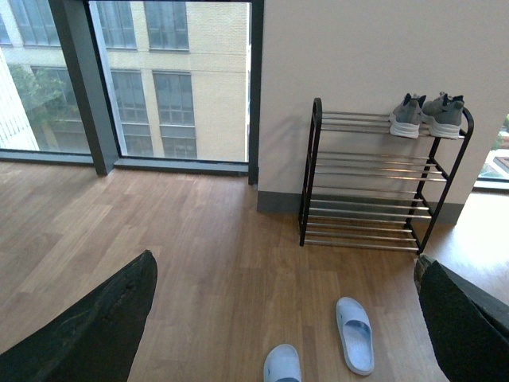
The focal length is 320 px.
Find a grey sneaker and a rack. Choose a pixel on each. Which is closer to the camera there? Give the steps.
Grey sneaker: at (406, 117), depth: about 94.0 cm
Rack: at (398, 204), depth: about 127.3 cm
Compare the depths: 94.0 < 127.3
Closer to the camera: grey sneaker
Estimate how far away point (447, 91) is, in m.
1.009
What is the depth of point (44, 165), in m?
1.818
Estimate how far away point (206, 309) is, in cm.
96.1
